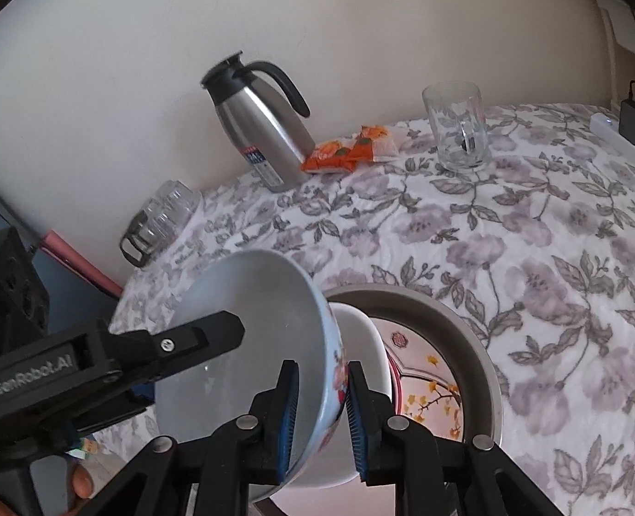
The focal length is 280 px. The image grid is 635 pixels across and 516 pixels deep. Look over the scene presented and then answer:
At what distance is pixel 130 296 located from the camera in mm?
643

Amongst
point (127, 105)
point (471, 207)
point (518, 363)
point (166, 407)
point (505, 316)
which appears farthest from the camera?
point (127, 105)

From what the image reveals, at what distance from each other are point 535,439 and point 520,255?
0.185m

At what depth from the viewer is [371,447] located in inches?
2.44

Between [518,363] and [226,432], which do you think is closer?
[226,432]

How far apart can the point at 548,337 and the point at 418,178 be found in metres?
0.268

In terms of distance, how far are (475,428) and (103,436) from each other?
0.678m

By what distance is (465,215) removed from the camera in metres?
0.308

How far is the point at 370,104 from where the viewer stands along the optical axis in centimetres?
50.9

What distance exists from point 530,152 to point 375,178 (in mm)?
249

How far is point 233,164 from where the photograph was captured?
0.682 m

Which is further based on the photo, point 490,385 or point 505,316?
point 505,316

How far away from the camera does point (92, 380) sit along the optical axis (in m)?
0.057

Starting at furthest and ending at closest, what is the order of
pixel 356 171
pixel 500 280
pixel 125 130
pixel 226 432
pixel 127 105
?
pixel 125 130
pixel 127 105
pixel 356 171
pixel 500 280
pixel 226 432

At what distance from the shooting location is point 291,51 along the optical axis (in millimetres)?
441

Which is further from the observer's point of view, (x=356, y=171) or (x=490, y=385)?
(x=356, y=171)

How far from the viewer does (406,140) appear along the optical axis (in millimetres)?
451

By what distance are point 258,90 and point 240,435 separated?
0.483 m

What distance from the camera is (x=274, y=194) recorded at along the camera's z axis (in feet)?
1.779

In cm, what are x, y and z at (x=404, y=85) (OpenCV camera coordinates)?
(16.6, -34.2, 46.0)

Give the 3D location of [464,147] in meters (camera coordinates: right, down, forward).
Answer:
(0.190, -0.151, 0.316)

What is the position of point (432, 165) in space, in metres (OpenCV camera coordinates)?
(0.168, -0.141, 0.379)

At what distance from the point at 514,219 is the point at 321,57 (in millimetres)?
438
